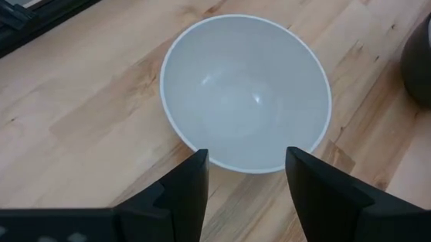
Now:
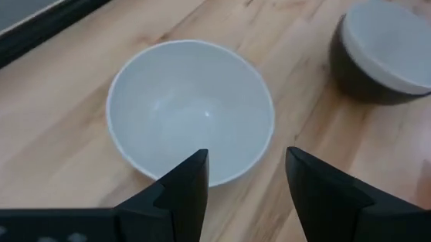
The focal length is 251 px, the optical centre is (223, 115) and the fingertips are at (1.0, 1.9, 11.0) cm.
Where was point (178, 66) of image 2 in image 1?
[230, 42]
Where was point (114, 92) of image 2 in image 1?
[168, 63]
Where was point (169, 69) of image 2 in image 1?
[221, 45]
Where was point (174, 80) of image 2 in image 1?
[225, 57]
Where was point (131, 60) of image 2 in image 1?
[186, 32]
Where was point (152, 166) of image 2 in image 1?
[197, 142]
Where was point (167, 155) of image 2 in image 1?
[211, 132]
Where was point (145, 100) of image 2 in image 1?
[195, 74]
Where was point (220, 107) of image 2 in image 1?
[269, 91]
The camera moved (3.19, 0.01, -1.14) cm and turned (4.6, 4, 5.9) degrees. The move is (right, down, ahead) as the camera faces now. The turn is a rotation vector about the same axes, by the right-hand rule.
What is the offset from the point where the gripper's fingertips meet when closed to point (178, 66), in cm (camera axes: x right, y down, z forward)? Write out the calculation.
Same point in image 1: (230, 42)
Lens distortion: small
With the camera's turn undone = (230, 42) rotated by (-4.6, -4, -5.9) degrees = (206, 64)
Parallax in x = 206 - 178 = 28 px
Pixels from centre = 206 - 223 = -17 px
Depth = (focal length × move right - pixels from centre × move ahead) / parallax = (251 × 3.19 - (-17) × (-1.14)) / 28 = (800.69 - 19.38) / 28 = 781.31 / 28 = 27.9 cm
Right of the camera = (x - centre x) × depth / focal length = (178 - 223) × 27.9 / 251 = -5.0 cm
Down from the camera = (y - centre y) × depth / focal length = (66 - 115) × 27.9 / 251 = -5.4 cm
From the fingertips = (right, down, depth) - fingertips = (-5.0, -5.4, 27.9) - (1.0, 1.9, 11.0) = (-6.0, -7.3, 16.9) cm
Between the fingers? no
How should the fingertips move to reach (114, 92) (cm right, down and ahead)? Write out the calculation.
Same point in image 1: (168, 63)
Lens distortion: small
With the camera's turn undone = (168, 63) rotated by (-4.6, -4, -5.9) degrees = (146, 90)
Parallax in x = 146 - 114 = 32 px
Pixels from centre = 146 - 223 = -77 px
Depth = (focal length × move right - pixels from centre × move ahead) / parallax = (251 × 3.19 - (-77) × (-1.14)) / 32 = (800.69 - 87.78) / 32 = 712.91 / 32 = 22.3 cm
Right of the camera = (x - centre x) × depth / focal length = (114 - 223) × 22.3 / 251 = -9.7 cm
Down from the camera = (y - centre y) × depth / focal length = (92 - 115) × 22.3 / 251 = -2.0 cm
From the fingertips = (right, down, depth) - fingertips = (-9.7, -2.0, 22.3) - (1.0, 1.9, 11.0) = (-10.7, -3.9, 11.3) cm
Between the fingers? no
